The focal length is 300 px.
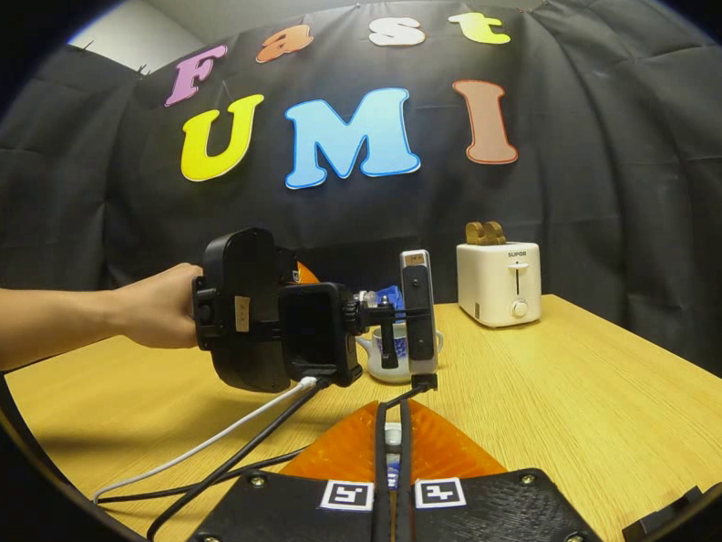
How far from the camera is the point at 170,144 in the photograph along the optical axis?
2.385 feet

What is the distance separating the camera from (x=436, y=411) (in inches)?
9.80

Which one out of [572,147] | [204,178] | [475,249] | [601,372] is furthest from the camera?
[204,178]

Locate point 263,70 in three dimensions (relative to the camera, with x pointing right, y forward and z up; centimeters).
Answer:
(-34.8, 70.1, 74.8)

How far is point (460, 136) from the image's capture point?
0.63 metres

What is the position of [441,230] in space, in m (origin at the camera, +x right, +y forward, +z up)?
(0.191, 0.667, 0.111)

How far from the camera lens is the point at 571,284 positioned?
595mm

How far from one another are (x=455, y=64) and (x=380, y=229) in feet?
2.01

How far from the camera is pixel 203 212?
0.74m

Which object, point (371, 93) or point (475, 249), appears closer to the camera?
point (475, 249)

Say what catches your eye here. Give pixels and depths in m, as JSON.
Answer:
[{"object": "cream toaster", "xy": [499, 283], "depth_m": 0.439}, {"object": "pale wooden worktop", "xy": [607, 424], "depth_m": 0.147}]

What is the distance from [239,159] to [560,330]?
0.87 meters

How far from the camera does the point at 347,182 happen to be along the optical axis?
678 mm

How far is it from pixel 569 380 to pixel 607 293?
48.3 cm

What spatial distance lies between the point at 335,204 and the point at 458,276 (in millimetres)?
350

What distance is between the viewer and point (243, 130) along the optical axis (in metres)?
0.70

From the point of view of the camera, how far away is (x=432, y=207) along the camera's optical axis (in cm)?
66.2

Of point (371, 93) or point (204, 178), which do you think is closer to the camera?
point (371, 93)
